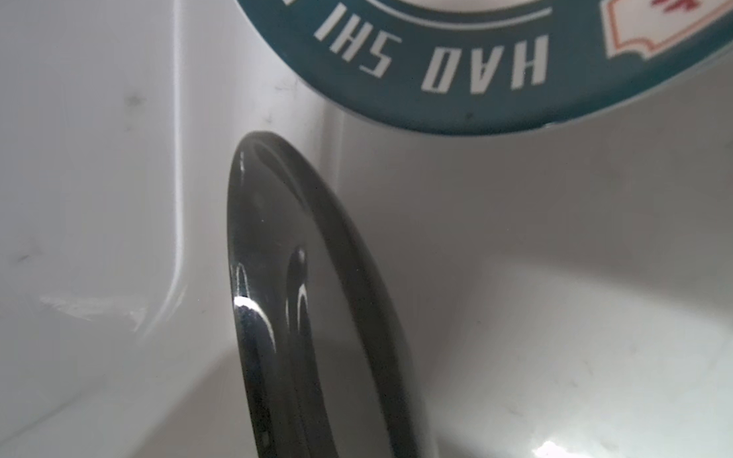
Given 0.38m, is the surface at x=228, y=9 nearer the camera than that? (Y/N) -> Y.
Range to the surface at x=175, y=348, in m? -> ~0.194m.
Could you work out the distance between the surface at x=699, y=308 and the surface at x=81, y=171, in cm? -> ~18.2cm.
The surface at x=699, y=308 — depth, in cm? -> ~9.8cm.
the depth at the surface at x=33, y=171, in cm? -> ~14.8cm.
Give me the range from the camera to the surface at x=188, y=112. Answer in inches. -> ~6.8in.
